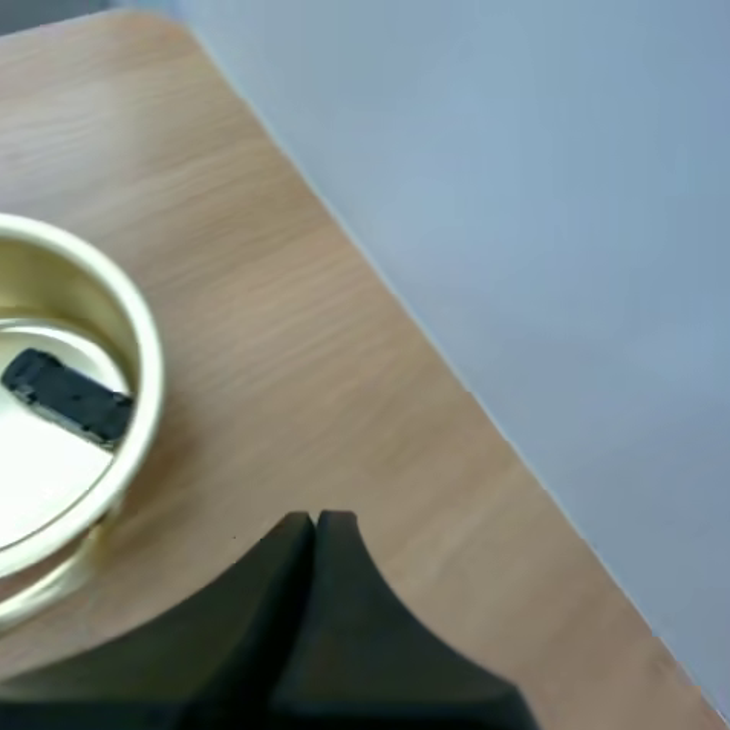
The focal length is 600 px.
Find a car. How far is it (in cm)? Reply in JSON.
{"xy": [66, 395], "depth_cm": 28.9}
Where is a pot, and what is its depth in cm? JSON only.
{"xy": [2, 401], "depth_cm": 29.8}
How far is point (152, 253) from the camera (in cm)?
35.3
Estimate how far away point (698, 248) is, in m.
0.187
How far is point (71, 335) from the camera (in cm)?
31.4
